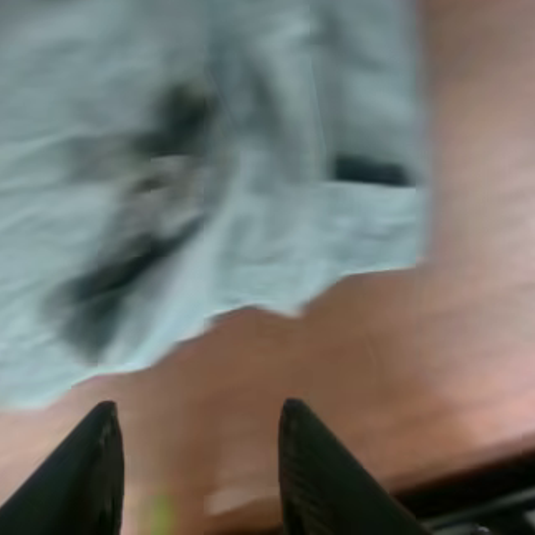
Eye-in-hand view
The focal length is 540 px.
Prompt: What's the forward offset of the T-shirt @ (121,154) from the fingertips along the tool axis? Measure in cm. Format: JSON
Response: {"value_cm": 12.0}

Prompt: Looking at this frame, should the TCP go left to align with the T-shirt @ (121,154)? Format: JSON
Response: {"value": true}

